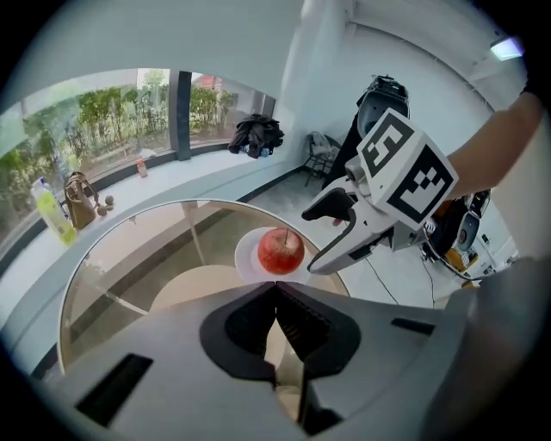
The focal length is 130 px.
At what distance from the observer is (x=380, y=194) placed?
0.283 ft

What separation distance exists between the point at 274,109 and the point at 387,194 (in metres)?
1.56

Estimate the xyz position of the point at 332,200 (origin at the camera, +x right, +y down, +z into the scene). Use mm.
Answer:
(98, -34, 212)

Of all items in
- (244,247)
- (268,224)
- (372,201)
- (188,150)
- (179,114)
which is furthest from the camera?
(188,150)

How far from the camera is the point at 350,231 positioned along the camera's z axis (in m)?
0.14

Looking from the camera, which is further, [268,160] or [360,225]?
[268,160]

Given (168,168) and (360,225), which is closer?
(360,225)

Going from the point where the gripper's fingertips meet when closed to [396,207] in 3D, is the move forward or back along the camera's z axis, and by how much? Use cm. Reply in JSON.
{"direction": "back", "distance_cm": 2.2}

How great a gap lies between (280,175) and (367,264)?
133.2 cm

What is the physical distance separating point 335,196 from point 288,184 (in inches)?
60.67

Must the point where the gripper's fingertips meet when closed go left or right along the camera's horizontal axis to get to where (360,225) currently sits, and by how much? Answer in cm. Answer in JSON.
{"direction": "right", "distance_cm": 9.2}

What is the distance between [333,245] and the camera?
0.16 metres

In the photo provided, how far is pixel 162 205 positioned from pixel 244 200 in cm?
83.0

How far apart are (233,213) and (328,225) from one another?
1058 millimetres

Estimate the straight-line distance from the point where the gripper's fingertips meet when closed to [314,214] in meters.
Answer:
0.16

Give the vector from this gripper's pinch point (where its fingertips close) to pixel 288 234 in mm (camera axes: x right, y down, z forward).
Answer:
(14, -28, 110)

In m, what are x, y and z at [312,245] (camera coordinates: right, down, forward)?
(0.093, 0.063, 0.315)

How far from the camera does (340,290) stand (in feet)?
0.81

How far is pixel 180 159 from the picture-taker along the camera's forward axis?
2.169 feet

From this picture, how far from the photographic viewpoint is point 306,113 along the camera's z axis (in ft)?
4.09

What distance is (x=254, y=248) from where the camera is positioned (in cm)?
26.6

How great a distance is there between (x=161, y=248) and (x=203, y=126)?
97.6 centimetres

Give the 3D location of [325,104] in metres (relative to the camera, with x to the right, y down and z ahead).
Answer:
(0.759, -1.781, 1.548)

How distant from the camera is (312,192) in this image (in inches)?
66.10

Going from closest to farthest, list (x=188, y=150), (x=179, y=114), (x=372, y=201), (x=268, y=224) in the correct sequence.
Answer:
(x=372, y=201), (x=268, y=224), (x=179, y=114), (x=188, y=150)

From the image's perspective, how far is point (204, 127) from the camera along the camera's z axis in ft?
2.68

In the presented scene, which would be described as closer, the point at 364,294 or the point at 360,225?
the point at 360,225
